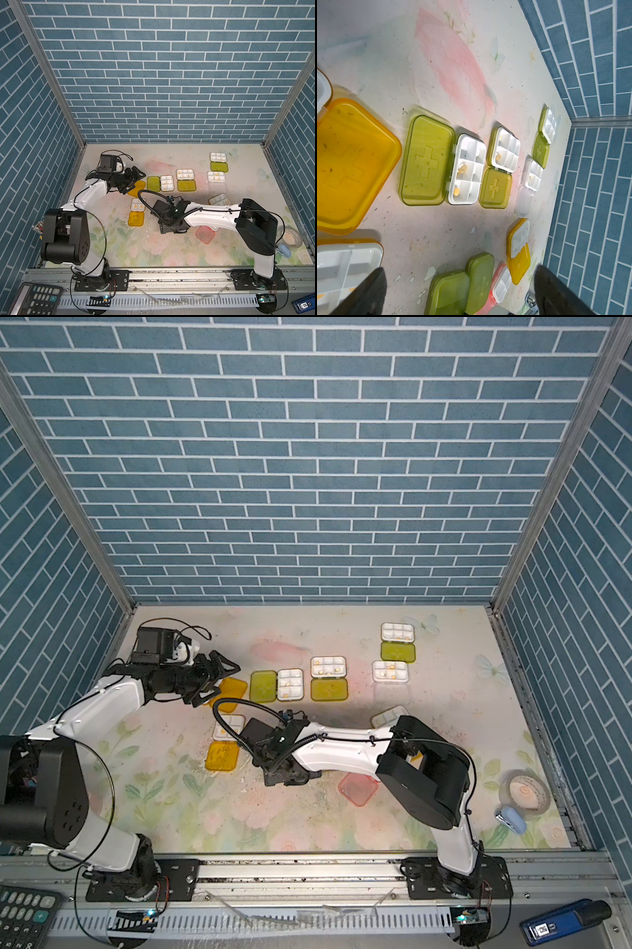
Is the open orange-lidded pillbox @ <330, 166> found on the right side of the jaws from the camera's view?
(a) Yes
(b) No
b
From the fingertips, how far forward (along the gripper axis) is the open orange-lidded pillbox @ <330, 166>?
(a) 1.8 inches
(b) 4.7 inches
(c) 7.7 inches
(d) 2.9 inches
d
